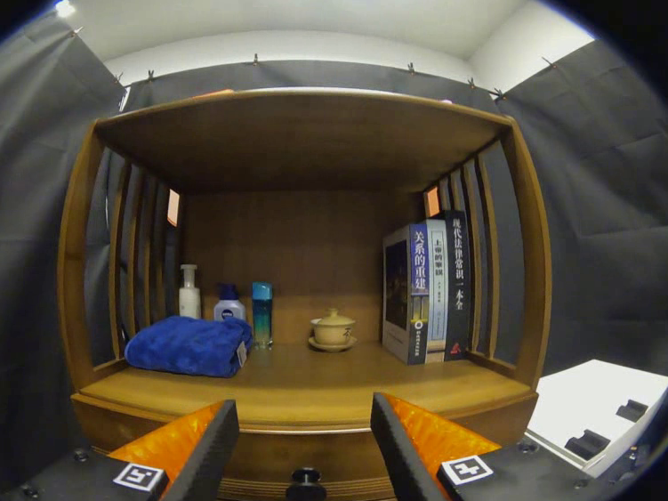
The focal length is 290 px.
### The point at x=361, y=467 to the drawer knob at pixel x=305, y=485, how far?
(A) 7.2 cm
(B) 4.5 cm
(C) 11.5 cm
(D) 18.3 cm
A

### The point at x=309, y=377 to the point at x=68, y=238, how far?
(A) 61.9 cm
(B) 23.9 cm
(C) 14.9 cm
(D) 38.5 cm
D

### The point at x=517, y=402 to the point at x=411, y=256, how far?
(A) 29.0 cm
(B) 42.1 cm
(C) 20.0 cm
A

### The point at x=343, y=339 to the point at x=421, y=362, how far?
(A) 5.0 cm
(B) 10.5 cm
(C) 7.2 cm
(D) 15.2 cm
D

